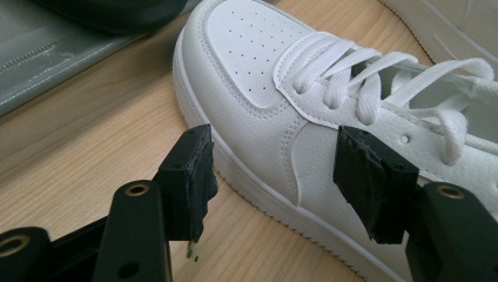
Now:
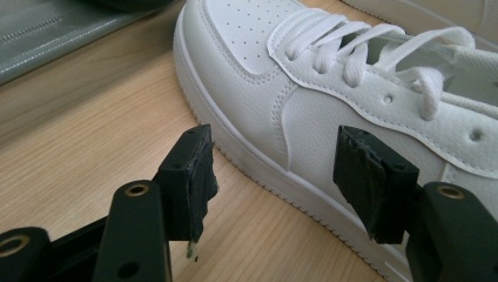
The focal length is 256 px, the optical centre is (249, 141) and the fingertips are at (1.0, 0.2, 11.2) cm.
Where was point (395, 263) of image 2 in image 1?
out of view
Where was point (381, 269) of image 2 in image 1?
out of view
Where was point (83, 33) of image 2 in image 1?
[78, 60]
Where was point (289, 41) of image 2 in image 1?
[296, 73]
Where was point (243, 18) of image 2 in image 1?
[246, 45]
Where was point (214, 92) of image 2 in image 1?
[217, 123]
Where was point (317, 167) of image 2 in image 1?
[328, 203]
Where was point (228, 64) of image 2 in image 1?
[232, 96]
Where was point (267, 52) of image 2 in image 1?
[273, 84]
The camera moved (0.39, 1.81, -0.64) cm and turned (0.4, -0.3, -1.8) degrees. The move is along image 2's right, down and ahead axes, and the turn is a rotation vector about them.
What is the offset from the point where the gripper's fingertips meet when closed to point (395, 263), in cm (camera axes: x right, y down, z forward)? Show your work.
Same point in image 1: out of view, so can't triangulate
Depth by eye ≈ 12.5 cm
Right of the camera ≈ 7.2 cm
Down from the camera ≈ 6.1 cm
Offset = (right, down, depth) - fingertips = (7.2, 6.1, 12.5) - (1.0, 0.2, 11.2) = (6.2, 5.9, 1.3) cm
Between the fingers? no
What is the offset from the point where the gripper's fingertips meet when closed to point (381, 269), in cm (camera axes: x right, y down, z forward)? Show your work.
Same point in image 1: out of view, so can't triangulate
Depth by eye ≈ 14.4 cm
Right of the camera = (x - centre x) × depth / focal length = (381 - 249) × 14.4 / 256 = 7.4 cm
Down from the camera = (y - centre y) × depth / focal length = (269 - 141) × 14.4 / 256 = 7.2 cm
Offset = (right, down, depth) - fingertips = (7.4, 7.2, 14.4) - (1.0, 0.2, 11.2) = (6.4, 7.0, 3.2) cm
Between the fingers? no
